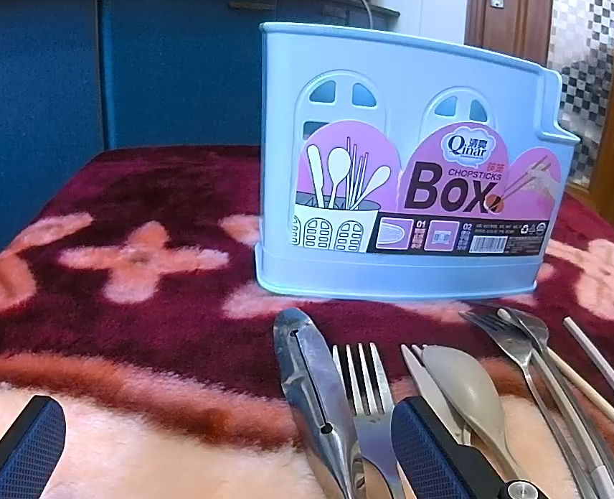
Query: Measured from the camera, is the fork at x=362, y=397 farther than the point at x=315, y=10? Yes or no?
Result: no
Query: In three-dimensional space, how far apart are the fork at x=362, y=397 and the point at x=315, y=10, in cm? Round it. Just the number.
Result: 109
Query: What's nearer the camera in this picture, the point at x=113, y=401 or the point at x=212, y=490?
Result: point at x=212, y=490
